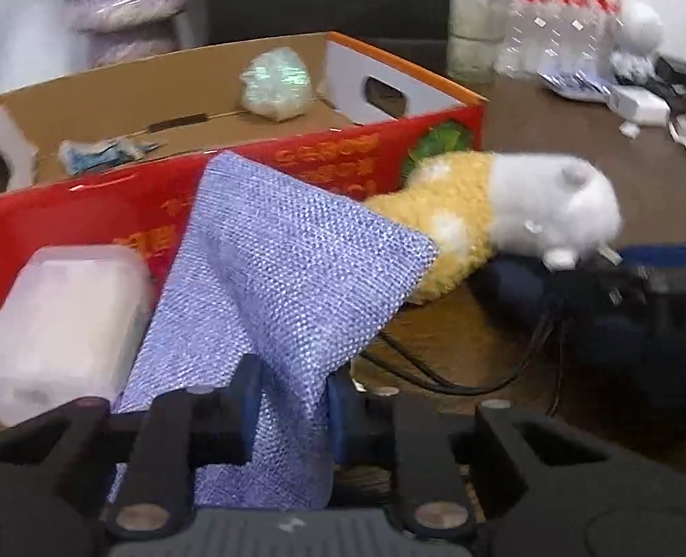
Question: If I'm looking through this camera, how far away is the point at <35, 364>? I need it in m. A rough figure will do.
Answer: around 0.17 metres

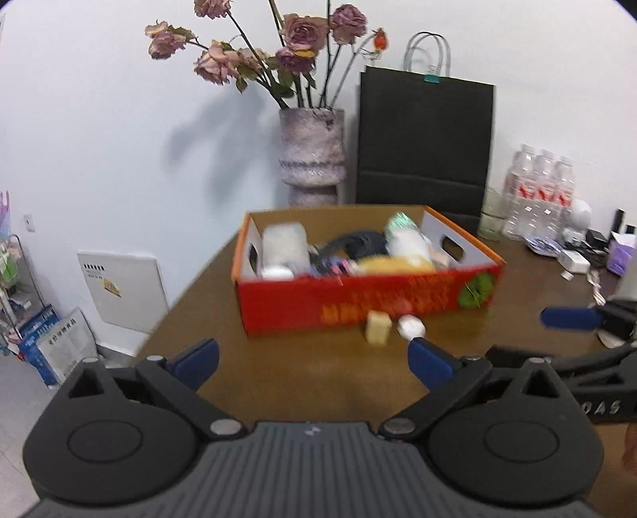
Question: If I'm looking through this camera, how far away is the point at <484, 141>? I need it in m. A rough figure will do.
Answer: around 0.44 metres

